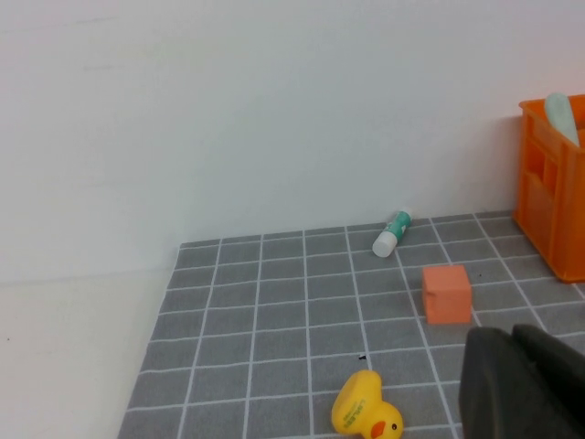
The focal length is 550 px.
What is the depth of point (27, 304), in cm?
65.0
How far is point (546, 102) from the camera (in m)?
0.509
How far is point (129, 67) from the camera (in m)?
0.578
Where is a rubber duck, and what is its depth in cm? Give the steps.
Pixel: (366, 408)
Endpoints: (334, 404), (391, 404)
Apparent size = 391 − 334 = 57 px
Actual size ≈ 4.0 cm
Depth = focal length × actual size / apparent size = 550 × 4.0 / 57 = 38.6 cm
